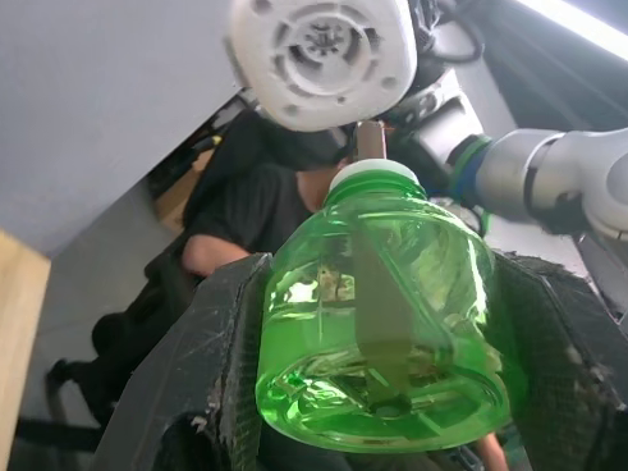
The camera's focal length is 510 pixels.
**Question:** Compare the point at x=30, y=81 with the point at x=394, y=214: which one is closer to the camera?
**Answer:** point at x=394, y=214

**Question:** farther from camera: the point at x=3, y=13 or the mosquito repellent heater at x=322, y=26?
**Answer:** point at x=3, y=13

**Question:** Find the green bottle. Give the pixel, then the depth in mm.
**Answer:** x=376, y=307, 76 millimeters

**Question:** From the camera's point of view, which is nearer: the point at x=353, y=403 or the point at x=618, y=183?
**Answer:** point at x=353, y=403

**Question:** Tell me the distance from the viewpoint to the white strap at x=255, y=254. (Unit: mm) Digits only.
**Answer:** White strap not visible

